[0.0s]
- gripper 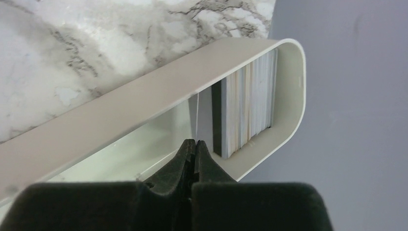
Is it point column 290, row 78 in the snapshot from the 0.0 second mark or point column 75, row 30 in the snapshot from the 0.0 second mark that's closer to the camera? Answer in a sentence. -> Point column 75, row 30 in the snapshot from the 0.0 second mark is nearer.
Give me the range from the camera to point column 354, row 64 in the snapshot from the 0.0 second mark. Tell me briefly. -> Close to 22.4 cm.
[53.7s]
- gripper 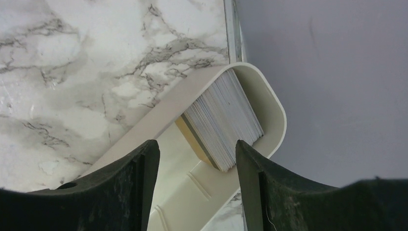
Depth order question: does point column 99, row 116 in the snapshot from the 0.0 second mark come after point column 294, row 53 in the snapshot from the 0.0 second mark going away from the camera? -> nope
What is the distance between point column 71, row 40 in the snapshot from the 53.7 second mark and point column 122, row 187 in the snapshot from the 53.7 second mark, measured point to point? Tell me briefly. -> Looks like 17.5 cm.
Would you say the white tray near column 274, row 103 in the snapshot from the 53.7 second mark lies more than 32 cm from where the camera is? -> nope
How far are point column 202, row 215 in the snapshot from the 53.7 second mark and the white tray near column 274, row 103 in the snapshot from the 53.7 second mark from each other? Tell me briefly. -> Approximately 12.9 cm.
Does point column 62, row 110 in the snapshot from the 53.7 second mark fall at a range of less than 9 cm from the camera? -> nope
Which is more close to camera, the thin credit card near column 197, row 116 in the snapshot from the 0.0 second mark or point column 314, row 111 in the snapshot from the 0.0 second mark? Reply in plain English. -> Should be the thin credit card near column 197, row 116 in the snapshot from the 0.0 second mark.
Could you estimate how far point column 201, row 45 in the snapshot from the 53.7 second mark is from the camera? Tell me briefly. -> 24.9 cm from the camera.
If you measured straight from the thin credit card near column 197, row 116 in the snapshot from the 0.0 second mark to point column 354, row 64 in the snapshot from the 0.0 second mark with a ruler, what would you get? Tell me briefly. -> Approximately 17.6 cm.
